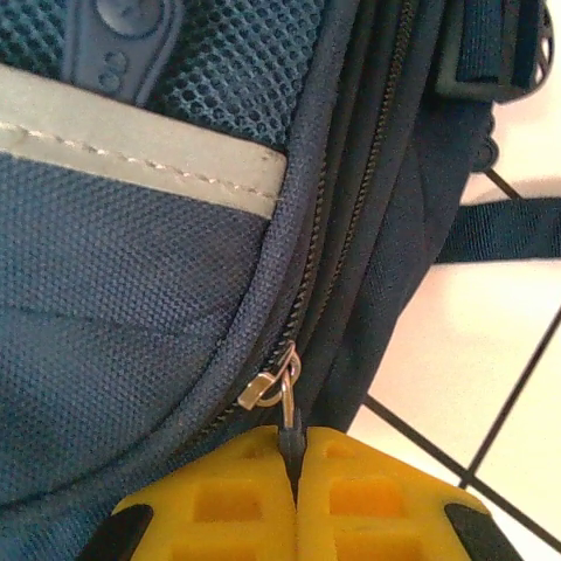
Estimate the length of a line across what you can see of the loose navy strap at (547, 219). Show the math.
Actual size ~ 2.3 cm
Edges: (547, 198), (548, 258)
Size in the image = sqrt((548 - 547)**2 + (258 - 198)**2) = 60 px
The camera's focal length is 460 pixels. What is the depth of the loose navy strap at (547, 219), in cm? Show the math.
Depth = focal length * actual size / size in the image = 460 * 2.3 / 60 = 17.6 cm
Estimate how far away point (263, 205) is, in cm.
7.2
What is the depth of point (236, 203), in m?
0.07
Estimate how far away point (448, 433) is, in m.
0.17
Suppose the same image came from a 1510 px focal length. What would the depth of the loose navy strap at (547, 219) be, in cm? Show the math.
Depth = focal length * actual size / size in the image = 1510 * 2.3 / 60 = 57.9 cm
